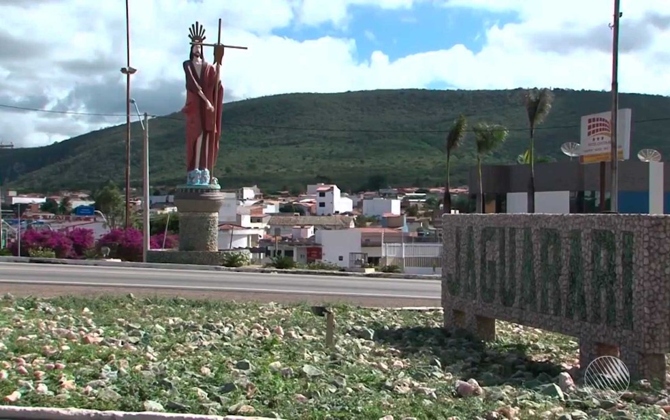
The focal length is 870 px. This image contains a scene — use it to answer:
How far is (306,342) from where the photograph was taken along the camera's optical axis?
40.6ft

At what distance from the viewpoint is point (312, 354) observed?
1102cm

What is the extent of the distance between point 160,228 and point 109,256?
1855cm

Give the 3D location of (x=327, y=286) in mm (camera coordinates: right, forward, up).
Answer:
(-205, 24781, -2172)

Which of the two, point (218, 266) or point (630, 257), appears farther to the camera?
point (218, 266)

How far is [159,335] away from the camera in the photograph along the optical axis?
40.2 ft

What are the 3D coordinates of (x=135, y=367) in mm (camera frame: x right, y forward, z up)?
(-2112, 9188, -1672)

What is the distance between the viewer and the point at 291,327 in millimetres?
14312

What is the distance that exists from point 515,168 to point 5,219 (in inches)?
1775

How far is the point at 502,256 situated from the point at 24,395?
8.95 meters

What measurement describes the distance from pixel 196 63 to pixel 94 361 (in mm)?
22065

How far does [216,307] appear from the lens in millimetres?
17375

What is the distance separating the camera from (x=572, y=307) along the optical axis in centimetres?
1258

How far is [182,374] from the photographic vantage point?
9.00m

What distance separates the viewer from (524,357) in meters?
13.8

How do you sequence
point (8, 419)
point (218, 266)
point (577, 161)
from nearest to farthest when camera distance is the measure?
point (8, 419) → point (218, 266) → point (577, 161)

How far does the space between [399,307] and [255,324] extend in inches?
248

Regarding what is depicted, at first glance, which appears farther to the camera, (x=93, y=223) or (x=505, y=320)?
(x=93, y=223)

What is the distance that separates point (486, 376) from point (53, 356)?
544 cm

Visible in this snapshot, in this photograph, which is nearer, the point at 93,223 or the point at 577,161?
the point at 577,161

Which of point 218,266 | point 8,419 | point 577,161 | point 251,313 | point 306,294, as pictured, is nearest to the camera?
point 8,419

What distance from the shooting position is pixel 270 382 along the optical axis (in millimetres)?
8805

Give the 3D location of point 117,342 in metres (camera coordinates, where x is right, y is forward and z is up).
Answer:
(-2.78, 11.06, -1.69)
